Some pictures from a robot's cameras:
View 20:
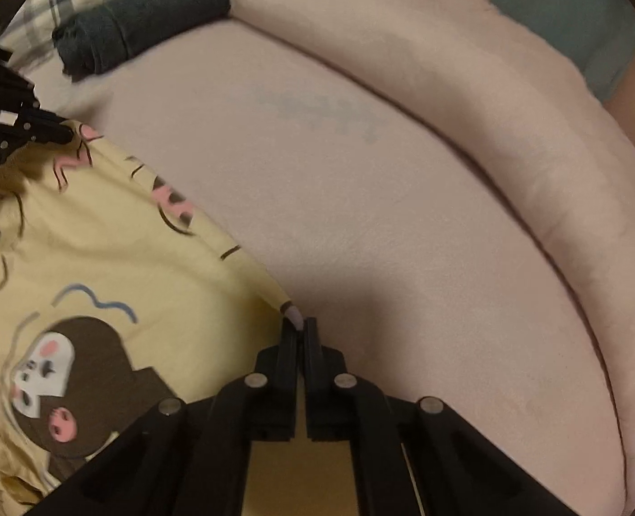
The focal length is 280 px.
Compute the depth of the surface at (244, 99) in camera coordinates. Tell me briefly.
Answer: Roughly 17.7 cm from the viewpoint.
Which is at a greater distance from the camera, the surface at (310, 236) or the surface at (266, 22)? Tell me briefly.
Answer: The more distant is the surface at (266, 22).
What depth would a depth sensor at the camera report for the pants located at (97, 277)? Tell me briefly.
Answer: Maybe 11.9 cm.
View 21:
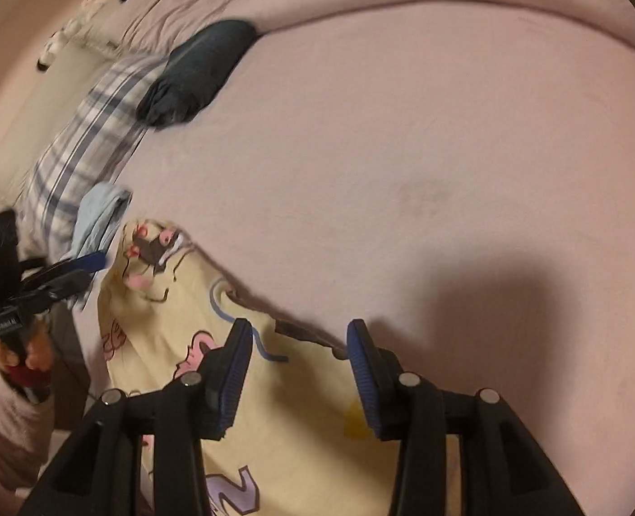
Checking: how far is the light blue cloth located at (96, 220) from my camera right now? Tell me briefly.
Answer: Depth: 38.4 cm.
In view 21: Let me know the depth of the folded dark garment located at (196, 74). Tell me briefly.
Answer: That's 35.2 cm.
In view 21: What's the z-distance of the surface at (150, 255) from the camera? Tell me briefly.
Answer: I'd estimate 23.5 cm.
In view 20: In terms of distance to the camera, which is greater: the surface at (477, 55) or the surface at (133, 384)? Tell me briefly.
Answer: The more distant is the surface at (477, 55).
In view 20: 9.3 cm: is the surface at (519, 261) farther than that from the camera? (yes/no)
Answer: Yes.
